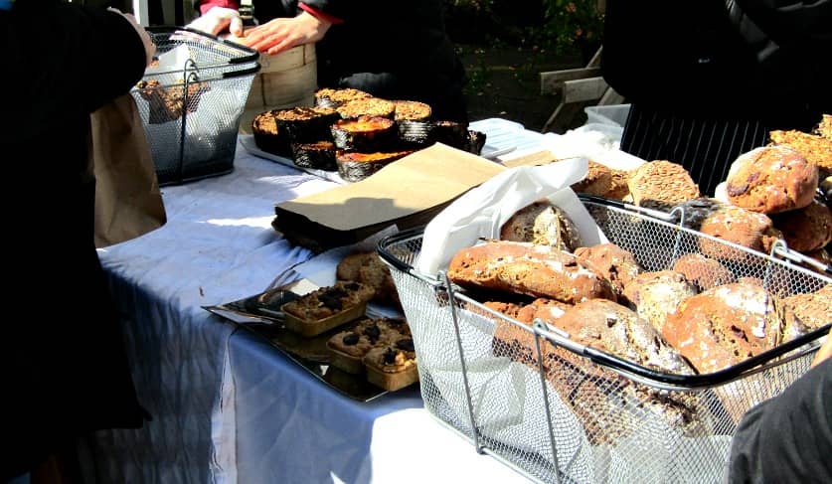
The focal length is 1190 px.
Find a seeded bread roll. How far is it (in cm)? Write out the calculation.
Position in the image: (529, 272)
Endpoints: (451, 260), (610, 286)
Apparent size = sqrt((610 - 451)^2 + (286 - 260)^2) = 161 px
True size: about 17.8 cm
Distance from the camera = focal length * true size / apparent size = 1190 * 17.8 / 161 = 131.6 cm
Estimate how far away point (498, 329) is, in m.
1.248
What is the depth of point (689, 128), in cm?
209.7
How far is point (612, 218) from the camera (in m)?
1.509
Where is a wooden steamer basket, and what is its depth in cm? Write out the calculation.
Position in the image: (282, 82)
Endpoints: (240, 123), (314, 53)
Apparent size = sqrt((314 - 240)^2 + (123 - 53)^2) = 102 px
True size: about 19.6 cm
Distance from the camera = focal length * true size / apparent size = 1190 * 19.6 / 102 = 228.7 cm
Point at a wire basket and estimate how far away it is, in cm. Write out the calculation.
Position in the image: (194, 102)
Endpoints: (182, 182), (204, 33)
Apparent size = sqrt((204 - 182)^2 + (182 - 33)^2) = 151 px
True size: about 24.8 cm
Distance from the camera = focal length * true size / apparent size = 1190 * 24.8 / 151 = 195.4 cm
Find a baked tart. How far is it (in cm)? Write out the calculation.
Position in the image: (326, 308)
Endpoints: (285, 322), (373, 291)
Apparent size = sqrt((373 - 285)^2 + (322 - 291)^2) = 93 px
True size: about 11.7 cm
Distance from the camera = focal length * true size / apparent size = 1190 * 11.7 / 93 = 149.7 cm
